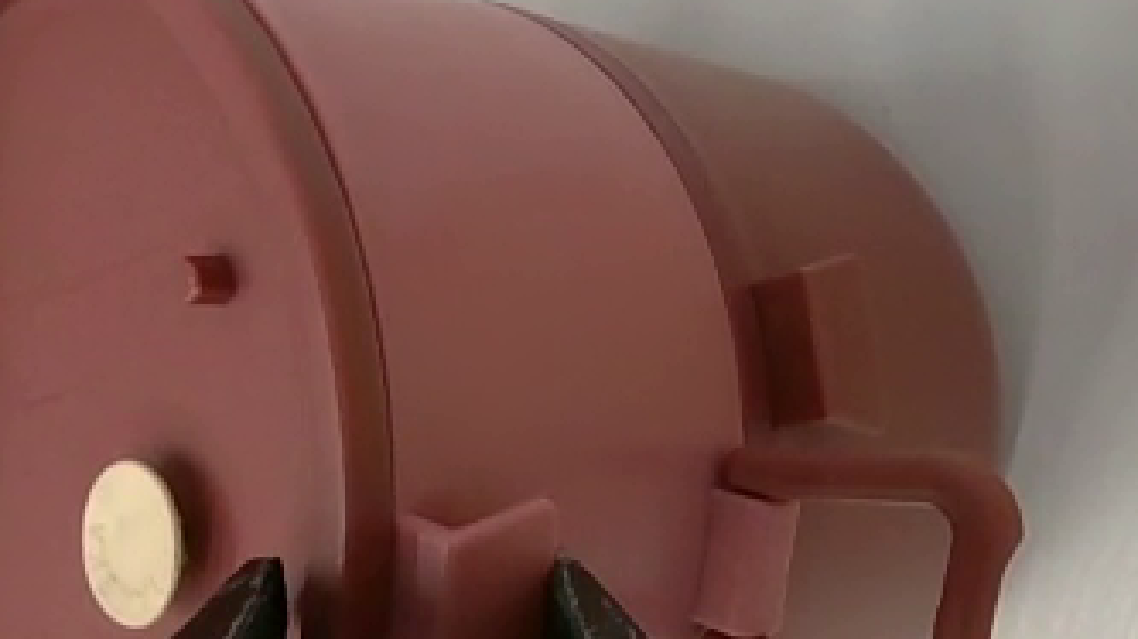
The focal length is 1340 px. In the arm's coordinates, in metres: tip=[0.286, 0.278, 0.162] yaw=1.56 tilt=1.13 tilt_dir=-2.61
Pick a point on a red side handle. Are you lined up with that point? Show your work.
Red side handle: pixel (859, 469)
Going straight down, the gripper lands at: (1002, 517)
Offset right in the picture: about 0.026 m (as if seen from straight overhead; perspective puts the point's pixel left of the landing spot)
Offset up in the picture: about 0.012 m
Picture right, in the arm's axes = (cos(yaw), sin(yaw)) = (cos(1.56), sin(1.56)) = (0.011, 1.000)
Picture up, in the arm's axes = (-sin(yaw), cos(yaw)) = (-1.000, 0.011)
Move = offset right * picture right + offset up * picture up = 0.026 * (0.011, 1.000) + 0.012 * (-1.000, 0.011) = (-0.012, 0.026) m
Goal = tip + move = (0.286, 0.278) + (-0.012, 0.026) = (0.274, 0.304) m
Distance to move = sqrt((-0.012)^2 + 0.026^2) = 0.029 m
Lined up (within 0.02 m)? 0.029 >= 0.02, so no
